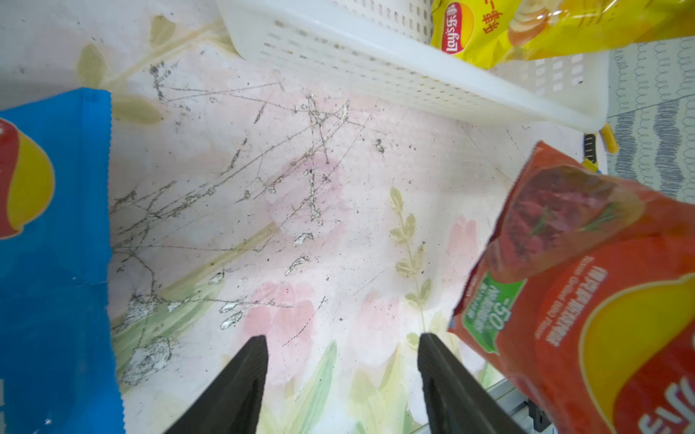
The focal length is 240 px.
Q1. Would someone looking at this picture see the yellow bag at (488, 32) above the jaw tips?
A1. Yes.

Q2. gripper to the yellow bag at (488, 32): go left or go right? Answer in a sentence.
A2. Relative to the end effector, the yellow bag at (488, 32) falls on the right.

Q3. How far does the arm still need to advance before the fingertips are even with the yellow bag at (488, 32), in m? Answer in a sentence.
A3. The yellow bag at (488, 32) lies ahead of the gripper tips, along the gripper axis, by 0.195 m.

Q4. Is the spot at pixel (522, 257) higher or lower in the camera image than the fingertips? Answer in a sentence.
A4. In the camera image, the spot at pixel (522, 257) appears higher than the fingertips.

